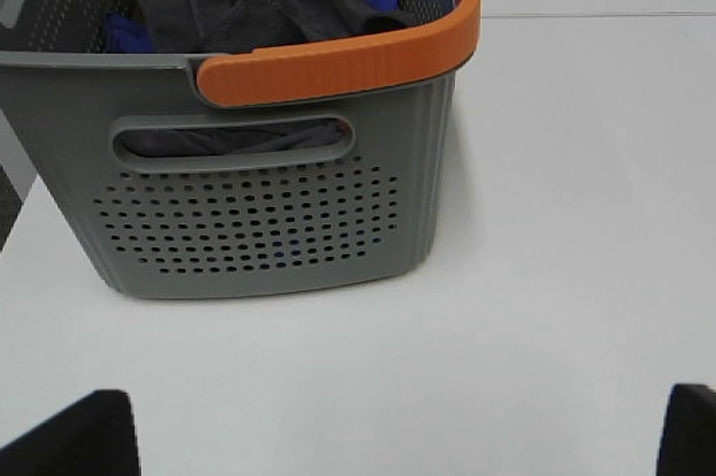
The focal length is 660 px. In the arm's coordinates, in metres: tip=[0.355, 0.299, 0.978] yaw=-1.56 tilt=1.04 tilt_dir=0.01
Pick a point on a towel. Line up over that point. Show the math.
Towel: pixel (246, 14)
Going straight down, the gripper lands: below the image
Error right in the image ≈ -0.101 m
Error up in the image ≈ 0.369 m
Image right, in the arm's axes = (cos(yaw), sin(yaw)) = (cos(-1.56), sin(-1.56)) = (0.011, -1.000)
Image up, in the arm's axes = (-sin(yaw), cos(yaw)) = (1.000, 0.011)
Move = error right * image right + error up * image up = -0.101 * (0.011, -1.000) + 0.369 * (1.000, 0.011) = (0.368, 0.105) m
Target = tip + move = (0.355, 0.299) + (0.368, 0.105) = (0.723, 0.404) m
Distance to move = sqrt(0.368^2 + 0.105^2) = 0.383 m
Already lined up (within 0.02 m)? 0.383 >= 0.02, so no
